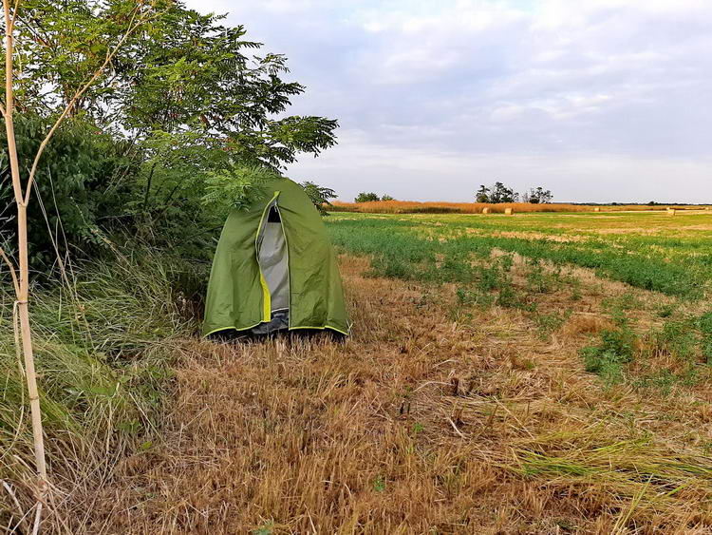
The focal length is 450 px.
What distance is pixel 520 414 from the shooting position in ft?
11.6

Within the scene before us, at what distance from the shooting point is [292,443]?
2932 millimetres

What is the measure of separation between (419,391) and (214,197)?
9.10 feet

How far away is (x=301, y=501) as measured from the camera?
2.42 meters

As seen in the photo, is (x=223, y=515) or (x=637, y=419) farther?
(x=637, y=419)

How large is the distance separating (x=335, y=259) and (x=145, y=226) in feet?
8.55

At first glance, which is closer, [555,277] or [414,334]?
[414,334]

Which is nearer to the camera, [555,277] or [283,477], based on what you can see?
[283,477]

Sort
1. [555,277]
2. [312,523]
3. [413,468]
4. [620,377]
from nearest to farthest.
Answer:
[312,523] < [413,468] < [620,377] < [555,277]

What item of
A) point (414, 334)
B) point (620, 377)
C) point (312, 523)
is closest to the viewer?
point (312, 523)

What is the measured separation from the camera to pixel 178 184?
5.55m

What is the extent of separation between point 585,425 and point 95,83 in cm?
759

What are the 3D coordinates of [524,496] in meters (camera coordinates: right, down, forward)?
(0.97, 1.32, 2.61)

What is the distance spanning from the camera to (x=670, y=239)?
17125 millimetres

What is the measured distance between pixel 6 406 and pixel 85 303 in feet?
5.59

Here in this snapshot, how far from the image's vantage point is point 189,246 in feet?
21.1

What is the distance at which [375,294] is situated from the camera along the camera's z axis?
7398mm

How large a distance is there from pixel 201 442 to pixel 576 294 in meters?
6.59

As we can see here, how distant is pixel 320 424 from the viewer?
3281 millimetres

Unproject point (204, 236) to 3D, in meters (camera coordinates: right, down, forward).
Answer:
(-2.28, -0.47, 6.82)

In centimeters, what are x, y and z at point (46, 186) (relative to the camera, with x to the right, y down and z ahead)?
(-314, -82, 459)

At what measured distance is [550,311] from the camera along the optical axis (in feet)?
22.4

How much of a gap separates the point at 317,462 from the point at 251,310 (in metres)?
2.33
